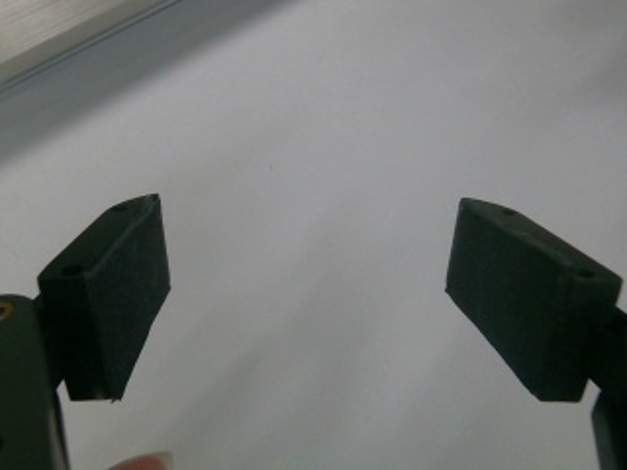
Quick check: how far is the point at (492, 296) from the point at (506, 100) in centimetres? Answer in JSON.
=> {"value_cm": 17.2}
the depth at the point at (185, 427) in centimetres? Answer in JSON.
=> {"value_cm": 14.2}
Hey, which is nearer the camera, the point at (310, 226) or the point at (492, 296)? Answer in JSON.
=> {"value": "point at (492, 296)"}
Who is nearer to the camera, the point at (253, 398) or the point at (578, 308)? Answer in JSON.
=> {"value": "point at (578, 308)"}
What depth does the camera see the point at (508, 190) at in centimetres? Answer in JSON.
=> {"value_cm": 20.4}
